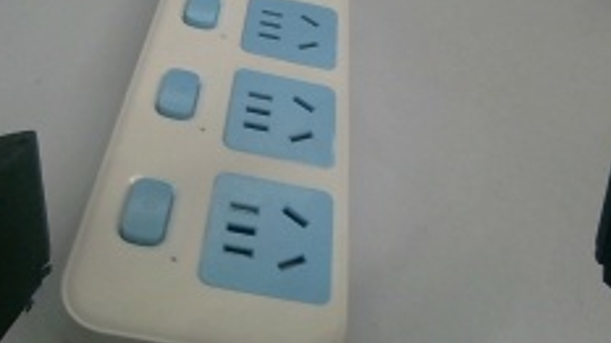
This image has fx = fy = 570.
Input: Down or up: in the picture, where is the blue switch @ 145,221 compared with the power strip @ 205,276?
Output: up
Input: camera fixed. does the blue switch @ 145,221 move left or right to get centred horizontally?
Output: right
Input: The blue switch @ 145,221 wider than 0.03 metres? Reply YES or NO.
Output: NO
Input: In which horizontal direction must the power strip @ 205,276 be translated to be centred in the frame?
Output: right
